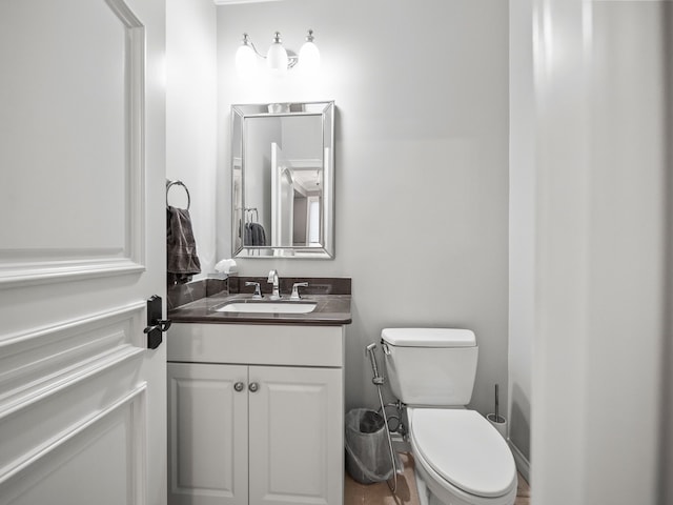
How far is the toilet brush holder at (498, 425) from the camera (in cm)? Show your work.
Edge pixels: (486, 414), (506, 437)
Real size ~ 15.2 cm
Size in pixels = sqrt((506 - 486)**2 + (437 - 414)**2) = 30 px
Focal length ~ 320 px
Distance from the camera = focal length * real size / size in pixels = 320 * 15.2 / 30 = 162.1 cm
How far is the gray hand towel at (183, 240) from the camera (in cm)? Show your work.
Edge pixels: (181, 208), (183, 283)
Real size ~ 29.2 cm
Size in pixels = sqrt((183 - 181)**2 + (283 - 208)**2) = 75 px
Distance from the camera = focal length * real size / size in pixels = 320 * 29.2 / 75 = 124.6 cm
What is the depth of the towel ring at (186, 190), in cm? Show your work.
Edge pixels: (167, 180), (167, 208)
Real size ~ 11.6 cm
Size in pixels = 208 - 180 = 28 px
Distance from the camera = focal length * real size / size in pixels = 320 * 11.6 / 28 = 132.6 cm
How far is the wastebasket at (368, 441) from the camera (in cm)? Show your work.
Edge pixels: (361, 407), (370, 484)
Real size ~ 35.6 cm
Size in pixels = sqrt((370 - 361)**2 + (484 - 407)**2) = 78 px
Distance from the camera = focal length * real size / size in pixels = 320 * 35.6 / 78 = 146.1 cm
